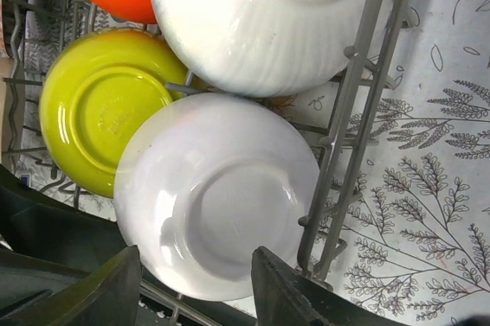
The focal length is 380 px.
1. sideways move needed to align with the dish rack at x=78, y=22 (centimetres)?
10.6 left
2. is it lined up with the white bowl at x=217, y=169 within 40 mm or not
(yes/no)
Yes
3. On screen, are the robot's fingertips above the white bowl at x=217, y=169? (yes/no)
No
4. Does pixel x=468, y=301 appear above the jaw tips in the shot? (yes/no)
No
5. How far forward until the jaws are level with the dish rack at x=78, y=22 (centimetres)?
25.8
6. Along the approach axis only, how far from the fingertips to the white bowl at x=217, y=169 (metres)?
0.029
